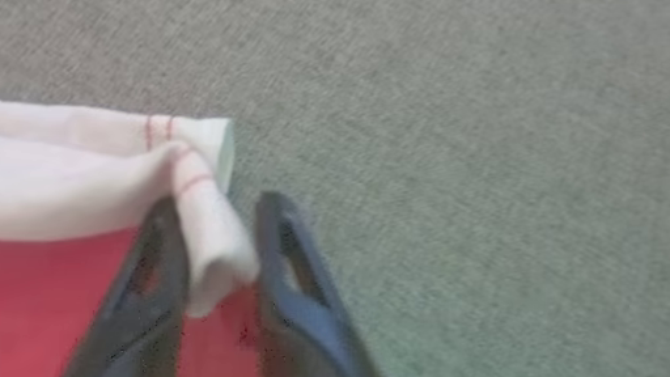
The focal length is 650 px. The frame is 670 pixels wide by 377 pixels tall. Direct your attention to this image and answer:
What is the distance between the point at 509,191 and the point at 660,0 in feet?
0.294

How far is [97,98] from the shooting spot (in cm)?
15.5

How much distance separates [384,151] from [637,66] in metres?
0.083

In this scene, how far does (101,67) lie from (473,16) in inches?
4.15

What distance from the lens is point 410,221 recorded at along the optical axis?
0.538 feet

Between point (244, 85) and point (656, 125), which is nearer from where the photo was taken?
point (244, 85)

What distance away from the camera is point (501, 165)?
176 millimetres

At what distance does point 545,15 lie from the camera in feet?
0.652

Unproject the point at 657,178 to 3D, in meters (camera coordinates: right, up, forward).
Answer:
(0.083, 0.003, 0.186)

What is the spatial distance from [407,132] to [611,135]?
0.056 m

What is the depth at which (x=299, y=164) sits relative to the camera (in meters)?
0.162

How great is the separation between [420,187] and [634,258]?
0.181ft

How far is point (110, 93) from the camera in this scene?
0.513 ft

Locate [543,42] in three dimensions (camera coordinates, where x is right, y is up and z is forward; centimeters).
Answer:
(5.8, 4.1, 19.4)

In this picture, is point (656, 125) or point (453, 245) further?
point (656, 125)

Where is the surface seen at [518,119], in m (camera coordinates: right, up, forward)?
(0.048, 0.018, 0.182)

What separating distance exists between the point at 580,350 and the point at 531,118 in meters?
0.060

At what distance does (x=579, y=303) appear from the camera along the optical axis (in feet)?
0.549

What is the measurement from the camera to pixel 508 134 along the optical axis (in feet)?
0.588

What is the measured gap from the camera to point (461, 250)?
165 mm
